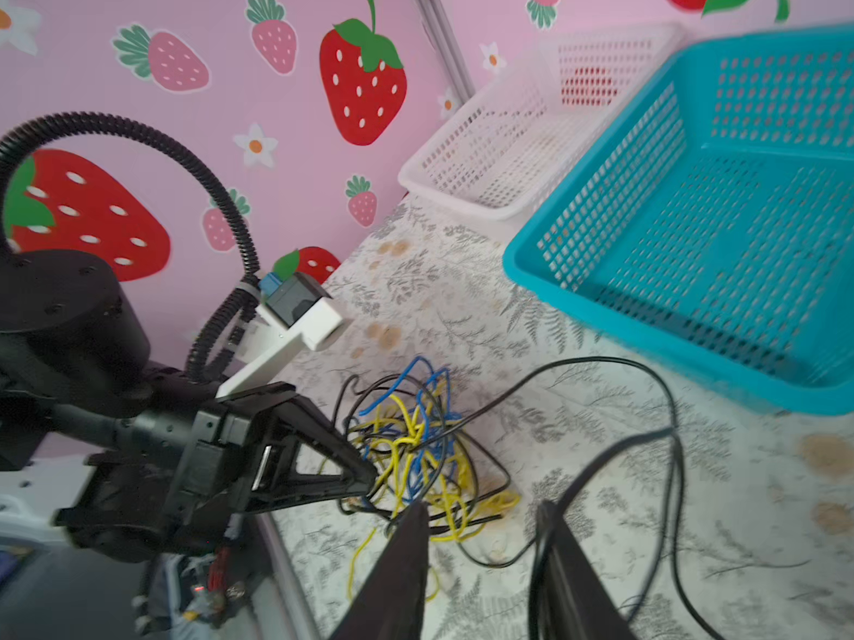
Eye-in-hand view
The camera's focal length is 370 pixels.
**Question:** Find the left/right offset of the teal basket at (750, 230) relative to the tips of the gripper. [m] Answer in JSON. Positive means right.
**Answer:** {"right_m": 0.275}

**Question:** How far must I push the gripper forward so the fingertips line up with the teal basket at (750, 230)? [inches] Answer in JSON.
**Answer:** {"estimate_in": 11.8}

